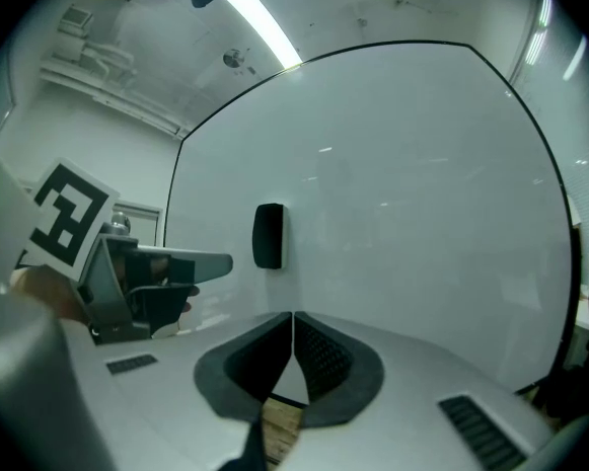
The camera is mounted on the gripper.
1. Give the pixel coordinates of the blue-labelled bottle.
no blue-labelled bottle visible
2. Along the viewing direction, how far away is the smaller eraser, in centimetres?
24.6 centimetres
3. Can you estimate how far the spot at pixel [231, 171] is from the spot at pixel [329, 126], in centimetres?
25.5 centimetres
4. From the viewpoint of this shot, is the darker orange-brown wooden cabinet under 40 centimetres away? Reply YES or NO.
no darker orange-brown wooden cabinet in view
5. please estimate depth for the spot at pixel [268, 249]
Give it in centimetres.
24.4 centimetres
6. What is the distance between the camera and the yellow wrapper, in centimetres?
yellow wrapper not found
